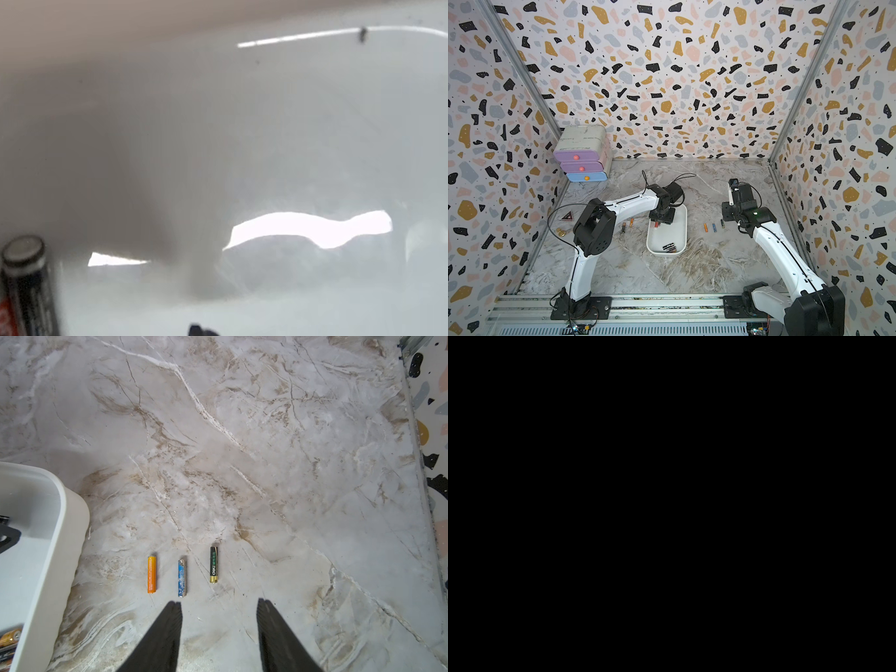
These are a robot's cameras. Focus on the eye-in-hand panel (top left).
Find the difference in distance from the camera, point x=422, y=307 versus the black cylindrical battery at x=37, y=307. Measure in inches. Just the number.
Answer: 0.9
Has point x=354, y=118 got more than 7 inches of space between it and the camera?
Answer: no
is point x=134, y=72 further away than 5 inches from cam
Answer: no
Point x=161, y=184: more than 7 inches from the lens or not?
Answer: no
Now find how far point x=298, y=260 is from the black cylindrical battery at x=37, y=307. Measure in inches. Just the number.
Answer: 2.4
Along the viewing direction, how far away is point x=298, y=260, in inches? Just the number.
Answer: 4.6
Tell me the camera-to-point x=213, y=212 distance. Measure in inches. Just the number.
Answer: 4.2
